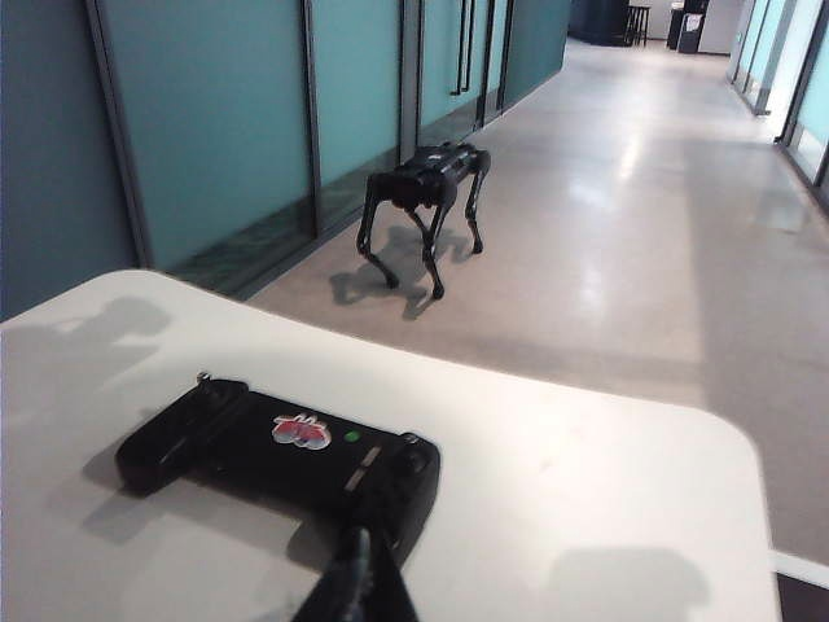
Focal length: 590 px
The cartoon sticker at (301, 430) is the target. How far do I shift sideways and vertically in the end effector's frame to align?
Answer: Left 8.9cm / down 23.4cm.
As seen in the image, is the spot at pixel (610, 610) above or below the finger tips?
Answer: Below.
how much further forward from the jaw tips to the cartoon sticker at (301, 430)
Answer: 27.3cm.
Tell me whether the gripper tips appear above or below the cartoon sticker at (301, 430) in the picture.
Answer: Below.
